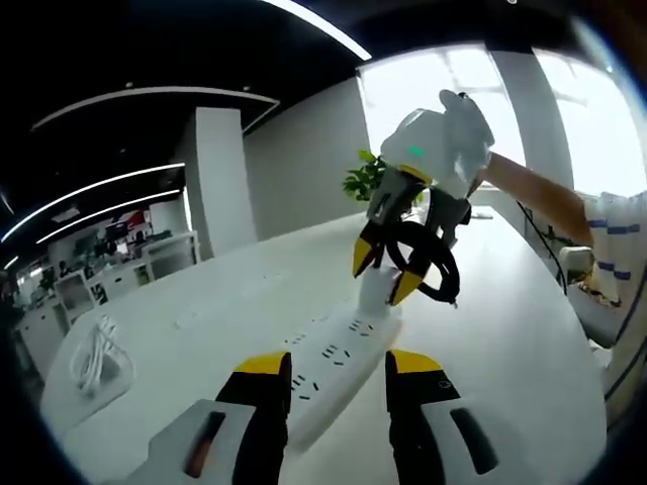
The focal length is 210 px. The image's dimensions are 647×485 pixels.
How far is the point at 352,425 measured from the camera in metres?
0.119

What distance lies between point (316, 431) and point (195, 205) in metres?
2.978

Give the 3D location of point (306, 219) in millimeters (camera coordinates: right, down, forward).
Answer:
(-372, -464, 3080)

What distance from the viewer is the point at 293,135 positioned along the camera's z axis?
9.089 feet

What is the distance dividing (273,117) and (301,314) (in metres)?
3.539

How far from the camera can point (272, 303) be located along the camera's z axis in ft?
1.151

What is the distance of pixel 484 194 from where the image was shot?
1.661 m

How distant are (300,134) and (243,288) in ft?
9.395

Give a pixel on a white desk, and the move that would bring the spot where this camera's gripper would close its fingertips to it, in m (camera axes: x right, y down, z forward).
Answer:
(202, 333), offset (-0.198, 0.077, 0.143)

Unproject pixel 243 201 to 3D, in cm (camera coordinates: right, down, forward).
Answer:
(-122.6, -68.7, 269.3)

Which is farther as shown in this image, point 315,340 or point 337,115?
point 337,115

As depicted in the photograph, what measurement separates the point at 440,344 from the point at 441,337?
0.035ft

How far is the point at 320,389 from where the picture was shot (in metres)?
0.140

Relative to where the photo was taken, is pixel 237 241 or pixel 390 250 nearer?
pixel 390 250

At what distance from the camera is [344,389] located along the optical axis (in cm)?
14.7

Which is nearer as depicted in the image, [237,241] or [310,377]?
[310,377]

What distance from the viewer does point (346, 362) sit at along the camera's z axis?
171 mm

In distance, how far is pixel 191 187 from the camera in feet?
7.667
